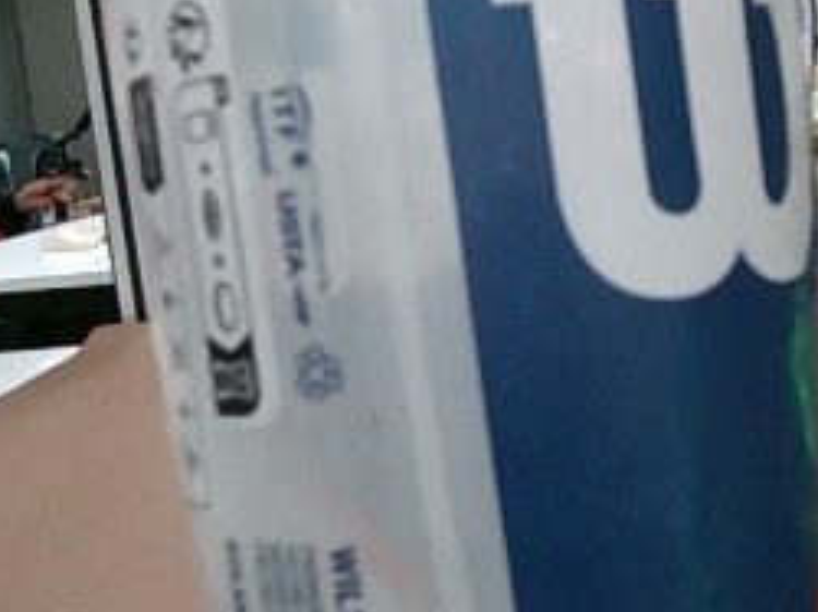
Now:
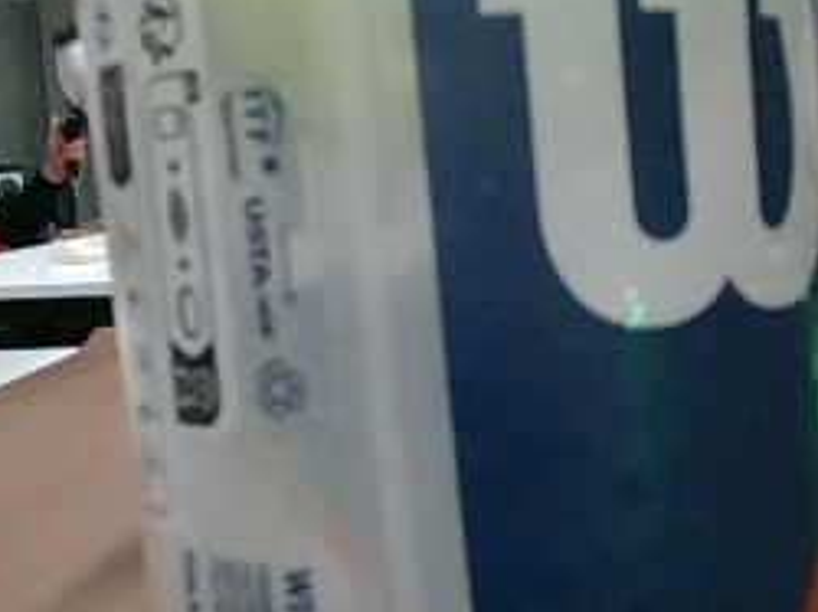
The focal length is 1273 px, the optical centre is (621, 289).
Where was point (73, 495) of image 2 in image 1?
[86, 512]
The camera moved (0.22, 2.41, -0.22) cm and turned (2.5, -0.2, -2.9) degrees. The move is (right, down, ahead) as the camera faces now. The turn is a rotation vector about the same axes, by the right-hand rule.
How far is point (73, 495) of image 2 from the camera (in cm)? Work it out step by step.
Same point in image 1: (86, 512)
Lens distortion: small
With the camera's turn undone = (86, 512) rotated by (-2.5, 0.2, 2.9) degrees = (75, 542)
Shift in y = 542 - 495 = 47 px
Pixels from centre = 542 - 289 = 253 px
Depth = (focal length · move down - pixels from centre · move ahead) / shift = (1273 · 2.41 - 253 · (-0.22)) / 47 = (3067.93 - (-55.66)) / 47 = 3123.59 / 47 = 66.5 cm
